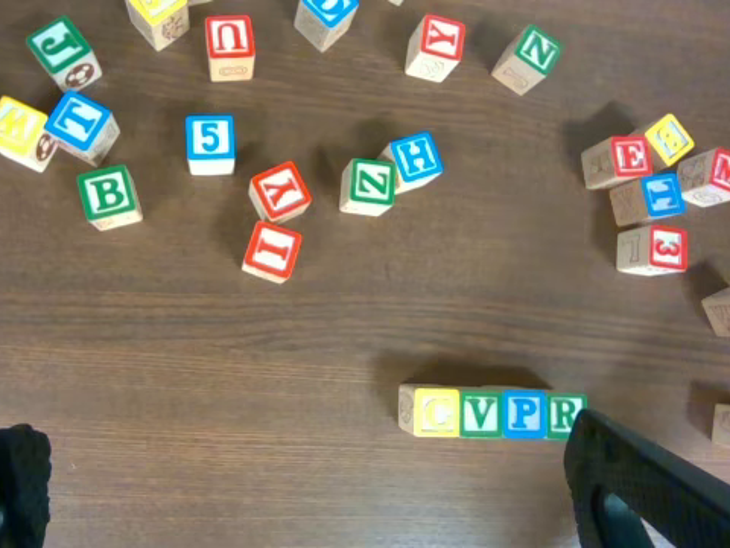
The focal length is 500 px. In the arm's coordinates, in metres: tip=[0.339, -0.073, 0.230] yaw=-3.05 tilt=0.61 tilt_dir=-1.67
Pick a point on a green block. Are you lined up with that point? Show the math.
Green block: pixel (482, 404)
Going straight down, the gripper lands at: (243, 376)
Offset right in the picture ≈ 0.154 m
Offset up in the picture ≈ -0.016 m
Picture right, in the arm's axes = (cos(yaw), sin(yaw)) = (cos(-3.05), sin(-3.05)) = (-0.996, -0.091)
Picture up, in the arm's axes = (-sin(yaw), cos(yaw)) = (0.091, -0.996)
Move = offset right · picture right + offset up · picture up = 0.154 · (-0.996, -0.091) + (-0.016) · (0.091, -0.996) = (-0.155, 0.002) m
New position = tip + move = (0.339, -0.073) + (-0.155, 0.002) = (0.184, -0.071) m
Length of the move = √((-0.155)² + 0.002²) = 0.155 m
Lined up (within 0.02 m)? 0.155 ≥ 0.02, so no
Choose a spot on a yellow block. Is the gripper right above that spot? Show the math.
Yellow block: pixel (15, 122)
Going straight down, the gripper lands at: (243, 376)
Offset right in the picture ≈ -0.144 m
Offset up in the picture ≈ 0.154 m
Picture right, in the arm's axes = (cos(yaw), sin(yaw)) = (cos(-3.05), sin(-3.05)) = (-0.996, -0.091)
Picture up, in the arm's axes = (-sin(yaw), cos(yaw)) = (0.091, -0.996)
Move = offset right · picture right + offset up · picture up = -0.144 · (-0.996, -0.091) + 0.154 · (0.091, -0.996) = (0.157, -0.140) m
New position = tip + move = (0.339, -0.073) + (0.157, -0.140) = (0.496, -0.213) m
Length of the move = √(0.157² + (-0.140)²) = 0.210 m
Lined up (within 0.02 m)? 0.210 ≥ 0.02, so no
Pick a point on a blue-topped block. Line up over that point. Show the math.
Blue-topped block: pixel (526, 402)
Going straight down, the gripper lands at: (243, 376)
Offset right in the picture ≈ 0.185 m
Offset up in the picture ≈ -0.015 m
Picture right, in the arm's axes = (cos(yaw), sin(yaw)) = (cos(-3.05), sin(-3.05)) = (-0.996, -0.091)
Picture up, in the arm's axes = (-sin(yaw), cos(yaw)) = (0.091, -0.996)
Move = offset right · picture right + offset up · picture up = 0.185 · (-0.996, -0.091) + (-0.015) · (0.091, -0.996) = (-0.186, -0.002) m
New position = tip + move = (0.339, -0.073) + (-0.186, -0.002) = (0.153, -0.075) m
Length of the move = √((-0.186)² + (-0.002)²) = 0.186 m
Lined up already (within 0.02 m)? 0.186 ≥ 0.02, so no
